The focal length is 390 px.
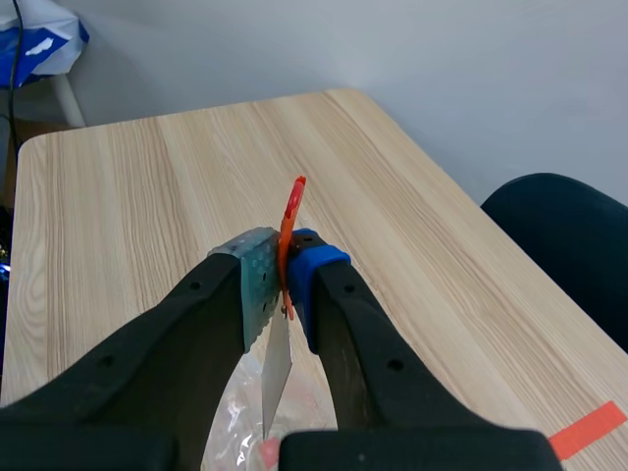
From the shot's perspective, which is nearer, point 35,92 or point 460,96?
point 460,96

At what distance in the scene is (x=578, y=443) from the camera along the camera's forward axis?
0.348 metres

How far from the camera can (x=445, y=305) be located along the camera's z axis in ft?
1.436

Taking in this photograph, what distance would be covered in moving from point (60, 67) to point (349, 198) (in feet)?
1.902

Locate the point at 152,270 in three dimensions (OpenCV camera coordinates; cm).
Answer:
(-19.1, 4.2, 43.7)

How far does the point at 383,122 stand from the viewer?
690 millimetres

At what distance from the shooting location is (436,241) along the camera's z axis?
0.503m

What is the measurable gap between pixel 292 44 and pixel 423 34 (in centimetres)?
23.8

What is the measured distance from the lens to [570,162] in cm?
77.3

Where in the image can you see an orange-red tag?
(292, 201)

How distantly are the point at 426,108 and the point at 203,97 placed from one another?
0.467m

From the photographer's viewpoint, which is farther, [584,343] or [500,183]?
[500,183]

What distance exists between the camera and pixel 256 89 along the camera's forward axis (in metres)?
0.790

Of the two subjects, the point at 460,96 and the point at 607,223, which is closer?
the point at 607,223

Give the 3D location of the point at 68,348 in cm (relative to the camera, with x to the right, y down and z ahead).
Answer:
(-24.5, 11.2, 36.9)

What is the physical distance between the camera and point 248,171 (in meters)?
0.567

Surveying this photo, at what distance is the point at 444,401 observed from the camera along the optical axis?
58 mm

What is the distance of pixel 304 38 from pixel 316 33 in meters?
0.024
